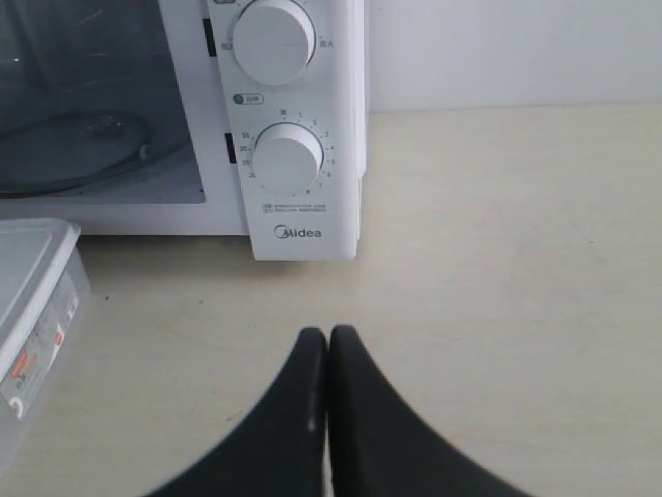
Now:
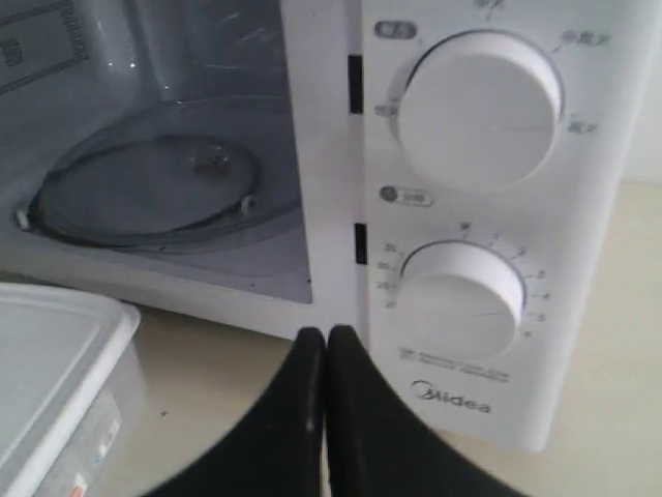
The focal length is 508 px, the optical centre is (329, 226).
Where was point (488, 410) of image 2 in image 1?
[320, 234]
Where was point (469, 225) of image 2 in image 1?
[285, 110]
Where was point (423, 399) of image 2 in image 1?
[283, 238]
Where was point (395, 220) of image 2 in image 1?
[245, 115]
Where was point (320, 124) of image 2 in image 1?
[191, 64]
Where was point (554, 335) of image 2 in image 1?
[344, 172]
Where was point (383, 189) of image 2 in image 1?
[234, 97]
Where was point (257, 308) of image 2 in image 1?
[165, 215]
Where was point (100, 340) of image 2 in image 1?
[55, 237]
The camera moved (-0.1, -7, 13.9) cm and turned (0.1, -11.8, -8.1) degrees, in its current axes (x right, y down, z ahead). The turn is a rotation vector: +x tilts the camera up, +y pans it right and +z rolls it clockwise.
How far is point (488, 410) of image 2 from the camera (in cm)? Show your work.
Same point in image 1: (320, 234)
Lens distortion: small
Corrected for the turn = (320, 234) rotated by (-0.1, 11.8, 8.1) degrees = (424, 241)
Disparity in y = 241 - 410 = -169 px
Pixels from centre = 241 - 226 = 15 px
Depth = (focal length * move down - pixels from centre * move ahead) / disparity = (508 * (-7) - 15 * 13.9) / (-169) = (-3556 - 208.5) / (-169) = -3764.5 / (-169) = 22.3 cm
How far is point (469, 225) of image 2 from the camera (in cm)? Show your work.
Same point in image 1: (285, 110)
Lens distortion: small
Corrected for the turn = (285, 110) rotated by (-0.1, 11.8, 8.1) degrees = (407, 113)
Disparity in y = 113 - 225 = -112 px
Pixels from centre = 113 - 226 = -113 px
Depth = (focal length * move down - pixels from centre * move ahead) / disparity = (508 * (-7) - (-113) * 13.9) / (-112) = (-3556 - (-1570.7)) / (-112) = -1985.3 / (-112) = 17.7 cm
